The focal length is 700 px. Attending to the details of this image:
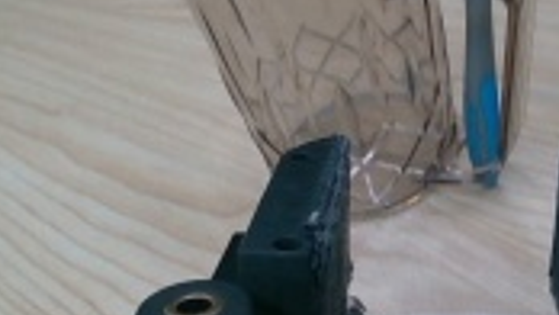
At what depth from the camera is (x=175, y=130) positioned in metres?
0.314

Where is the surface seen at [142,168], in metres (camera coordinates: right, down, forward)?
(-0.054, 0.005, 0.301)

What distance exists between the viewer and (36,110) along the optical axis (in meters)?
0.359

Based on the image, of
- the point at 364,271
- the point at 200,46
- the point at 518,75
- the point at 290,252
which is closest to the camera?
the point at 290,252

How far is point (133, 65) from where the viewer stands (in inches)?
14.25

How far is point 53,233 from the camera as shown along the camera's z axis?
0.290m

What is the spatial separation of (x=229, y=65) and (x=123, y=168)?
0.110 meters

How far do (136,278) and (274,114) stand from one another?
8.4 centimetres

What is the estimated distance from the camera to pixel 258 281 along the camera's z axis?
75mm

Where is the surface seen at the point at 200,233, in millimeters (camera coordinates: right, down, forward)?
(-28, 28, 264)

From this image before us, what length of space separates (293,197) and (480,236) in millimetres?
152

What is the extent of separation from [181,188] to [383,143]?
97mm

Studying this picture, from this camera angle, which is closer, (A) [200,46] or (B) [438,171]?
(B) [438,171]

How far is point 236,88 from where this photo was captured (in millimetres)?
220

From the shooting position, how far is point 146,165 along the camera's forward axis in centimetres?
30.3

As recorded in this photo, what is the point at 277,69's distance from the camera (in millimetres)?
201

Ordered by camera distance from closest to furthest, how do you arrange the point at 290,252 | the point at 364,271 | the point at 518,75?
the point at 290,252 < the point at 518,75 < the point at 364,271

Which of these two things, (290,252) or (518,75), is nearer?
(290,252)

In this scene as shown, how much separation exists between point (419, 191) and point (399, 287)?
38mm

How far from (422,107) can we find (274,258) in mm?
153

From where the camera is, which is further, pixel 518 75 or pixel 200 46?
pixel 200 46

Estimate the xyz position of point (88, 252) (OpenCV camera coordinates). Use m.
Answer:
(-0.070, 0.036, 0.275)

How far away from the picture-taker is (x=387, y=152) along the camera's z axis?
22.5cm
